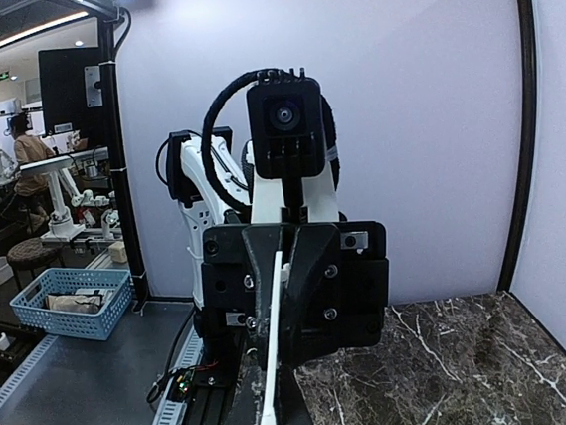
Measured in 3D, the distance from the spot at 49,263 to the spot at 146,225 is 102.7 centimetres.
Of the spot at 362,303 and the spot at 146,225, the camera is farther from the spot at 146,225.
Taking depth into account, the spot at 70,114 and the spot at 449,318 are 107.9 centimetres apart.
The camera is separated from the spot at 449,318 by 72.4 centimetres.
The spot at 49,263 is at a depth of 139.3 centimetres.
